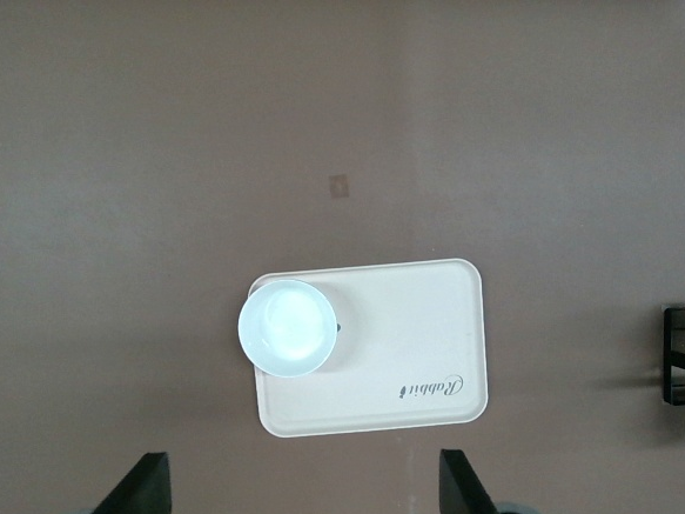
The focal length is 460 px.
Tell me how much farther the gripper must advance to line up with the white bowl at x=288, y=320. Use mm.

roughly 421 millimetres

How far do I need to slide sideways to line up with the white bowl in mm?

50 millimetres left

